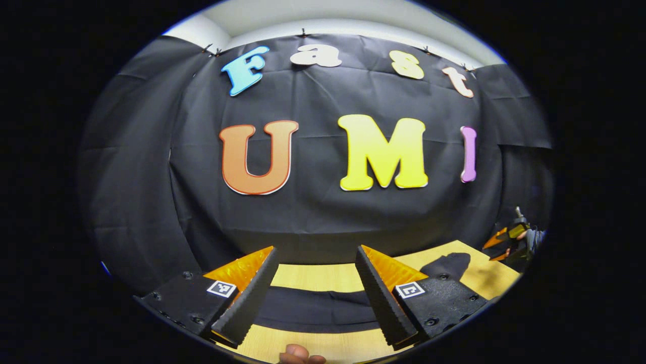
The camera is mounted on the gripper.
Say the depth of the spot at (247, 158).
Approximately 45 cm
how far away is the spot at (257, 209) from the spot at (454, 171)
Approximately 74 cm
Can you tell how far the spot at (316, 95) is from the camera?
Approximately 45 cm
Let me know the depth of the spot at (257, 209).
Approximately 47 cm
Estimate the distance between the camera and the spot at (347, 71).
Approximately 43 cm
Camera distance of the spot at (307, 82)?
Approximately 44 cm
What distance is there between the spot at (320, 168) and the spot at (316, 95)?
Approximately 27 cm
